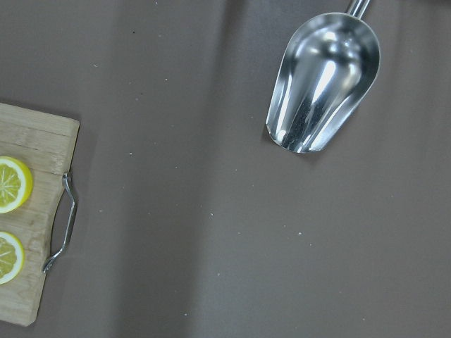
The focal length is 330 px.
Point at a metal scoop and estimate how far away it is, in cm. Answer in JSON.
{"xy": [329, 67], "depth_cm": 34.8}
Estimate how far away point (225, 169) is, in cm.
37.5
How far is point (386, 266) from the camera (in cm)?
36.9
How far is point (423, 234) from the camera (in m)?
0.368
